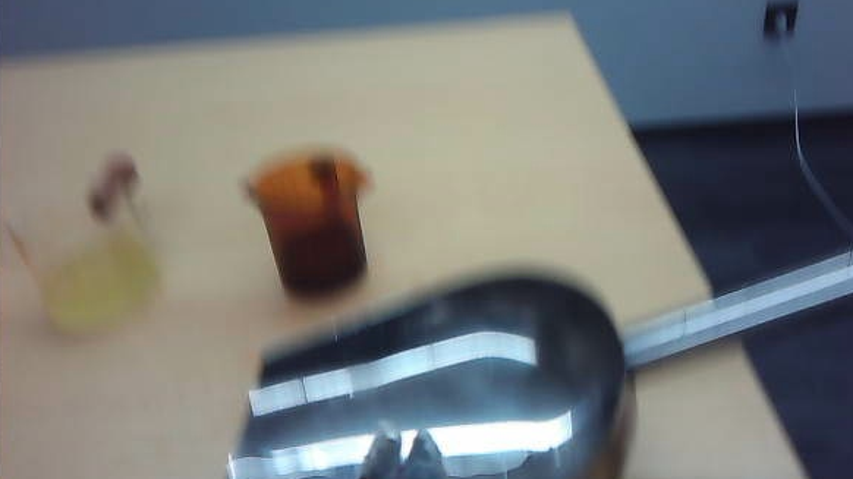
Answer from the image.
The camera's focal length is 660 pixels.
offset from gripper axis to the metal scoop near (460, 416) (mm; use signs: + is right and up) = [3, -140]
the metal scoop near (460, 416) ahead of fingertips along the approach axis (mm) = 124
